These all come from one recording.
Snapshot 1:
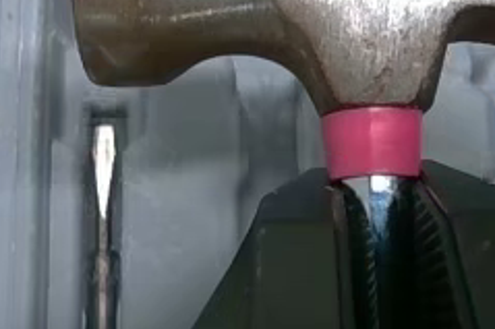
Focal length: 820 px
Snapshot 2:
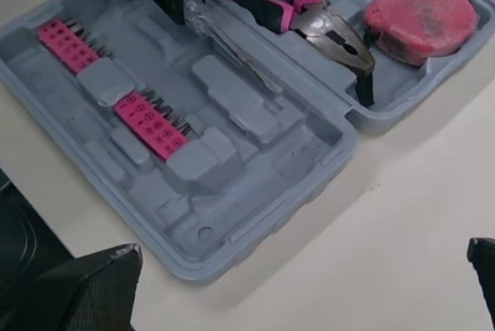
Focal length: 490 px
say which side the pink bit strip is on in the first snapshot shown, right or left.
Right.
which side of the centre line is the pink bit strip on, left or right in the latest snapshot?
Left.
